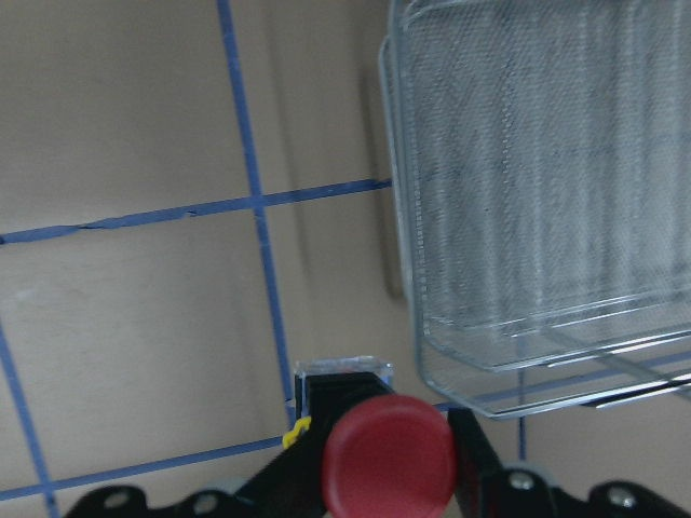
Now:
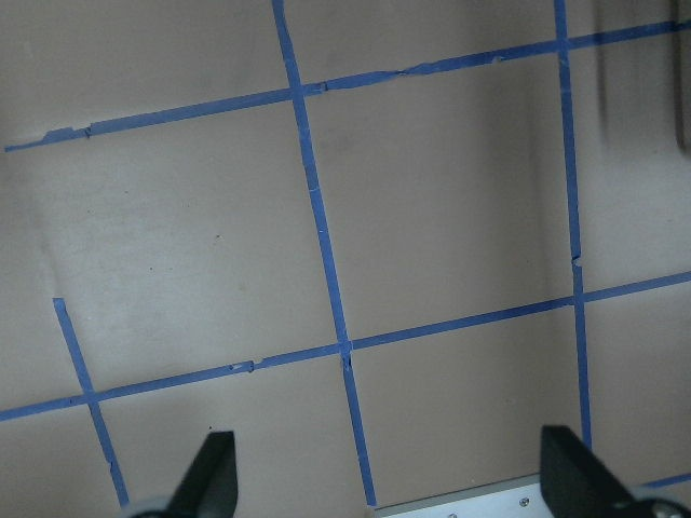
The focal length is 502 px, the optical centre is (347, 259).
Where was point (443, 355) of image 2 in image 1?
[156, 492]
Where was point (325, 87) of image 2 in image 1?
[2, 241]
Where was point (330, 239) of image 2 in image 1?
[21, 384]
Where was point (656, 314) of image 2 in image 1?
hidden
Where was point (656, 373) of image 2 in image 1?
hidden
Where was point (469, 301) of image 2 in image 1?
[179, 442]
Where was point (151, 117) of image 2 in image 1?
out of view
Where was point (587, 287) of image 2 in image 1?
hidden
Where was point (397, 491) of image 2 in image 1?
out of view
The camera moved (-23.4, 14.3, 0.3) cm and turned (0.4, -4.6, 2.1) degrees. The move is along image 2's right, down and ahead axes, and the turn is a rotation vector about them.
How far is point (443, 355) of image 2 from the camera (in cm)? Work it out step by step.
Match in image 1: (156, 492)
Lens distortion: small
Without the rotation = (156, 492) rotated by (-0.4, 4.6, -2.1) degrees = (209, 496)
Disparity in x = 209 − 443 = -234 px
Pixels from centre = 209 − 347 = -138 px
Depth = (focal length × move right − pixels from centre × move ahead) ÷ disparity = (502 × (-23.4) − (-138) × 0.3) ÷ (-234) = (-11746.8 − (-41.4)) ÷ (-234) = -11705.4 ÷ (-234) = 50.0 cm
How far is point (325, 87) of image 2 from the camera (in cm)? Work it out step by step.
Match in image 1: (2, 241)
Lens distortion: small
Without the rotation = (2, 241) rotated by (-0.4, 4.6, -2.1) degrees = (58, 257)
Disparity in x = 58 − 325 = -267 px
Pixels from centre = 58 − 347 = -289 px
Depth = (focal length × move right − pixels from centre × move ahead) ÷ disparity = (502 × (-23.4) − (-289) × 0.3) ÷ (-267) = (-11746.8 − (-86.7)) ÷ (-267) = -11660.1 ÷ (-267) = 43.7 cm
